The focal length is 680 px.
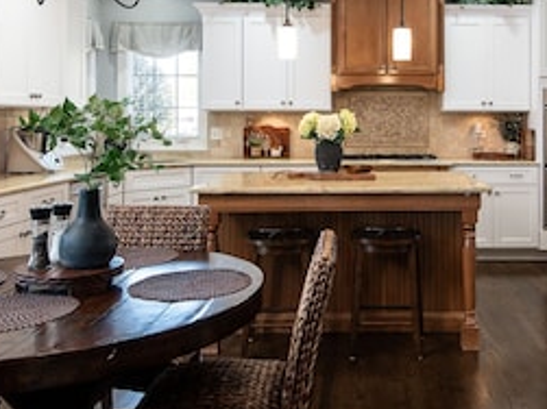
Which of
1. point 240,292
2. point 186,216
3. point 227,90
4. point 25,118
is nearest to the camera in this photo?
point 240,292

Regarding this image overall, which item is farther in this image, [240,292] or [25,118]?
[25,118]

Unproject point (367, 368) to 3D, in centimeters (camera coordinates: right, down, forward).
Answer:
(49, 82, 356)

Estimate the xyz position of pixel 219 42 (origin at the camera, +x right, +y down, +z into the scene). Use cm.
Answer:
(-48, -149, 620)

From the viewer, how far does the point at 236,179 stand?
172 inches

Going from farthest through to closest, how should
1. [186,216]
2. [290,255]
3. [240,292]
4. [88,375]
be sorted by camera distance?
[290,255] → [186,216] → [240,292] → [88,375]

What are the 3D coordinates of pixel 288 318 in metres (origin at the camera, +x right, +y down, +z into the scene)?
(0.12, 0.66, 4.17)

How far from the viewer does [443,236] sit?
3.99m

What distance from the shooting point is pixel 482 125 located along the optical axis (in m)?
6.18

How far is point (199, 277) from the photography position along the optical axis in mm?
2299

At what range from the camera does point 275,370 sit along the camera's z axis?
218 cm

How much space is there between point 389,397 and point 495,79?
11.7 feet

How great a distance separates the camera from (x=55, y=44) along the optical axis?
200 inches

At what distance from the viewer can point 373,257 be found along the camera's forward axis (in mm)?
3936

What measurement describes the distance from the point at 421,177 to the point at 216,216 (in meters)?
1.29

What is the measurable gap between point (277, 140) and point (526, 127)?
234 centimetres

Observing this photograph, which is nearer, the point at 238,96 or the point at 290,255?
the point at 290,255

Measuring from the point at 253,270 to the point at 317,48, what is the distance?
4027 millimetres

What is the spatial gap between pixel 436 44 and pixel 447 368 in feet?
10.6

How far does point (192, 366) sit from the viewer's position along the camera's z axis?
88.7 inches

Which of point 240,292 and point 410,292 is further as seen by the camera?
point 410,292

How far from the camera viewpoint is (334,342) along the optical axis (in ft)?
13.2

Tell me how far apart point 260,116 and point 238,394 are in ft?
15.7
